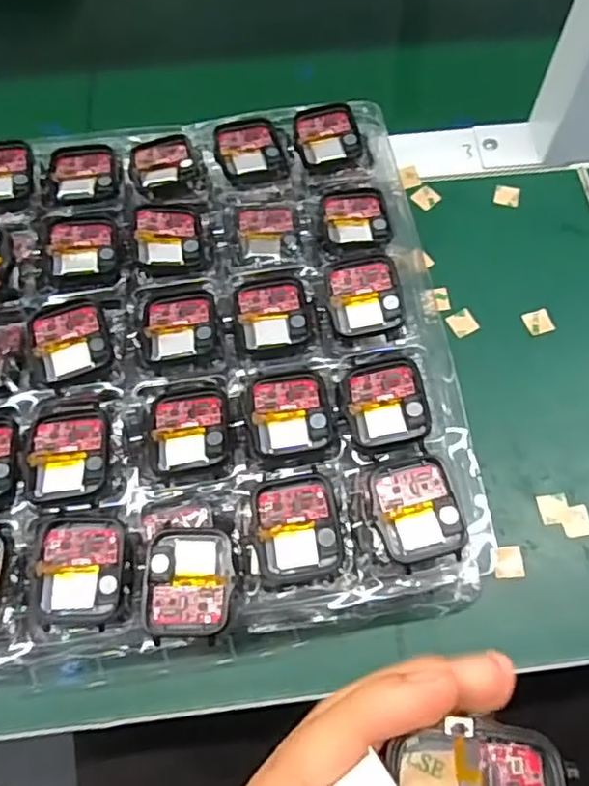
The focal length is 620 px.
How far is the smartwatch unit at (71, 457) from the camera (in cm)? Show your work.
Endpoints: (67, 414), (67, 500)
Real span ~ 3.9 cm
Span in pixels = 500 - 414 = 86 px
Depth = focal length * real span / span in pixels = 620 * 3.9 / 86 = 28.1 cm
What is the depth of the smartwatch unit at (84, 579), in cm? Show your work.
Endpoints: (78, 520), (78, 626)
Real span ~ 4.6 cm
Span in pixels = 626 - 520 = 106 px
Depth = focal length * real span / span in pixels = 620 * 4.6 / 106 = 26.9 cm
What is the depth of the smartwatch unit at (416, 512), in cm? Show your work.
Endpoints: (406, 463), (427, 561)
Real span ~ 4.4 cm
Span in pixels = sqrt((427 - 406)**2 + (561 - 463)**2) = 100 px
Depth = focal length * real span / span in pixels = 620 * 4.4 / 100 = 27.3 cm
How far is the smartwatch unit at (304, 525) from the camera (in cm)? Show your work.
Endpoints: (298, 479), (298, 583)
Real span ~ 4.6 cm
Span in pixels = 583 - 479 = 104 px
Depth = focal length * real span / span in pixels = 620 * 4.6 / 104 = 27.4 cm
